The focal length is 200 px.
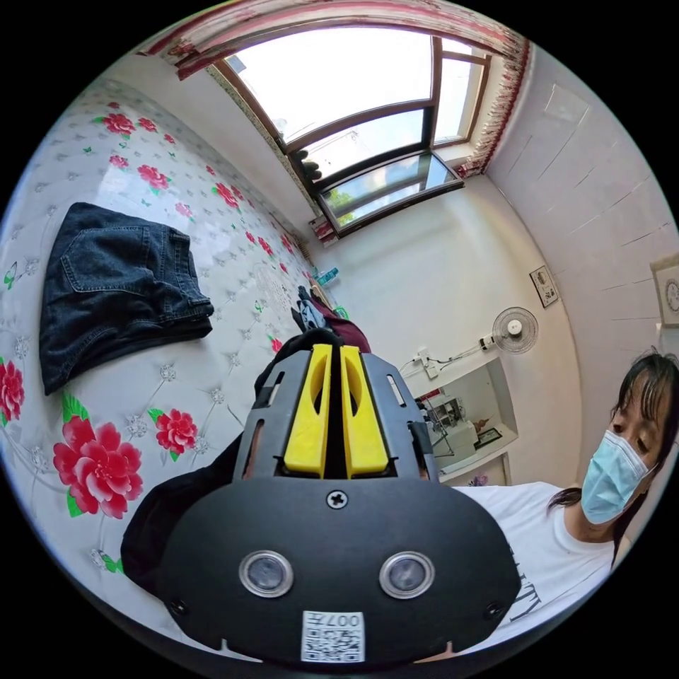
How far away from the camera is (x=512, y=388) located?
1785 mm

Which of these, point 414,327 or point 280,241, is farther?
point 414,327

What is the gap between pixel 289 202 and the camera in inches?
59.43

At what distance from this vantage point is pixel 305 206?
1644 millimetres

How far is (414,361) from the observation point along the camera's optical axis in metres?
1.967

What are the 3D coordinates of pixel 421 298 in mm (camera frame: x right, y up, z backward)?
(818, 478, -1934)

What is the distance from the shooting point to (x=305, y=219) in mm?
1819

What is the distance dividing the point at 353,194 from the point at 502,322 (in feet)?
6.871

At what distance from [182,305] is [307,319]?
28.54 inches

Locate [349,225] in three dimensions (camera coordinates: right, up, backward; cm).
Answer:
(7.2, 110.9, -165.6)

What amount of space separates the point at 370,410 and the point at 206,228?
847 millimetres

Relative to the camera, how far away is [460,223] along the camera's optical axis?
1.793 metres

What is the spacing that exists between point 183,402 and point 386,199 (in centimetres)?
247.6

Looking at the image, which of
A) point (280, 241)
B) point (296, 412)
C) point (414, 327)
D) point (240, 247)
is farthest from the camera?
point (414, 327)

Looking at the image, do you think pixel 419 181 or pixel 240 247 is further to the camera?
pixel 419 181

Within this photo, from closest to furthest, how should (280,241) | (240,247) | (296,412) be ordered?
(296,412), (240,247), (280,241)

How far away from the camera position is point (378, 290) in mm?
2028

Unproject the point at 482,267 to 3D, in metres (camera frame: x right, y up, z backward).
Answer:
(1.535, 0.855, -1.770)

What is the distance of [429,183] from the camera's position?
1.691m

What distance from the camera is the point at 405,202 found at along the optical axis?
1542 mm

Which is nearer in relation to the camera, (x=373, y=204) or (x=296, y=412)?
(x=296, y=412)

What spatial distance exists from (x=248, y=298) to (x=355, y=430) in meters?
0.724

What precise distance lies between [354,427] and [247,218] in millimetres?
1330
